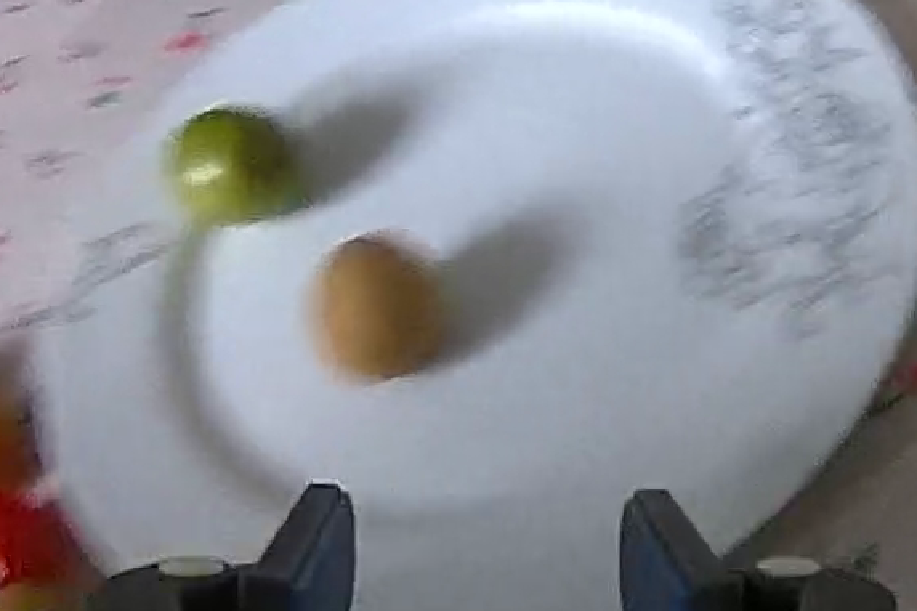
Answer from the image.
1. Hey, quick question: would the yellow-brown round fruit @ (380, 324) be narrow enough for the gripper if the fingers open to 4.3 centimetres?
Yes.
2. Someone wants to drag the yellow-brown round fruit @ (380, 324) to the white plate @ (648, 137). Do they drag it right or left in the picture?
Right.
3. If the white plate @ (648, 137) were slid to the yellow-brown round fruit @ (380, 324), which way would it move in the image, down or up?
Down.
